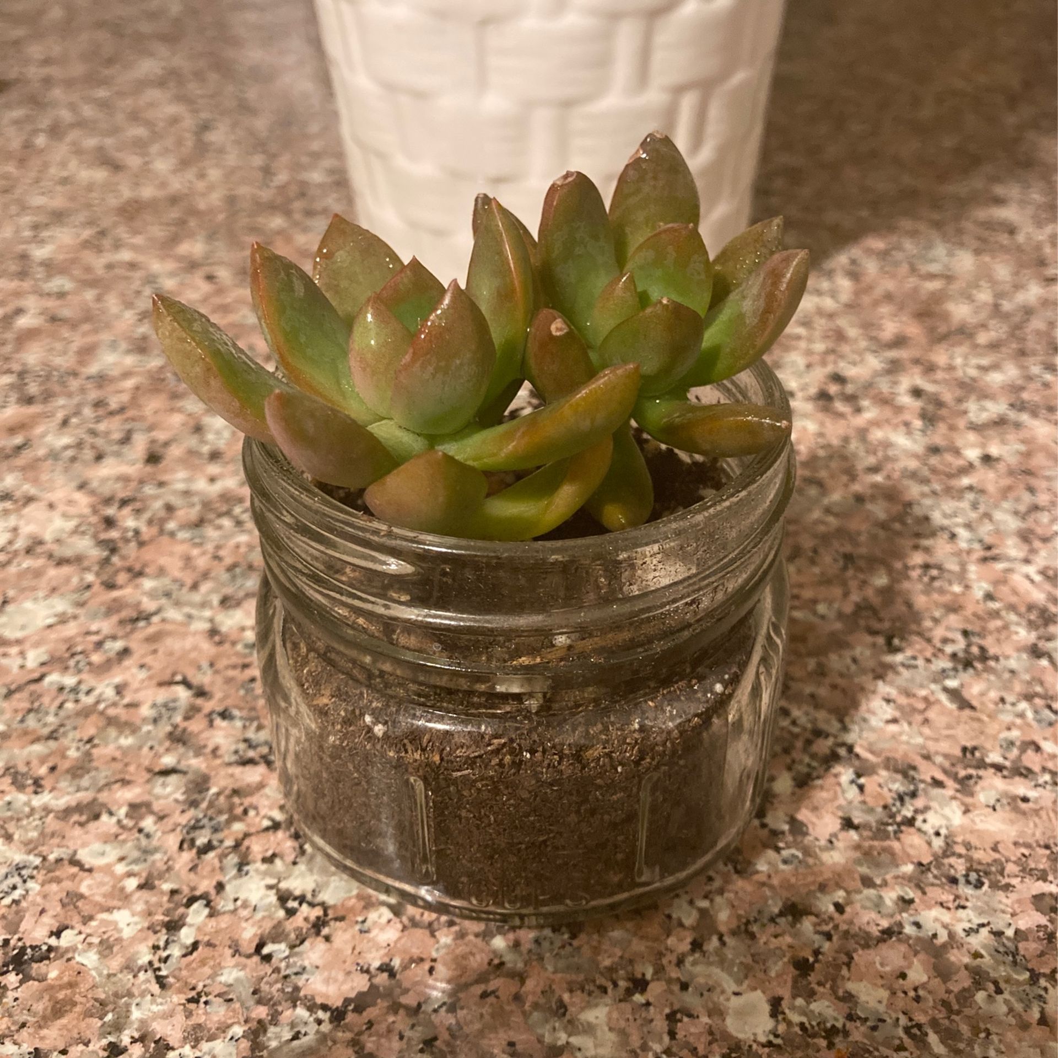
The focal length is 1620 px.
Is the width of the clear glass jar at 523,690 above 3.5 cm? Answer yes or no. yes
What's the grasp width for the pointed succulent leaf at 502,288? 0.8 cm
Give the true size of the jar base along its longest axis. 5.8 cm
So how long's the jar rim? 6.7 cm
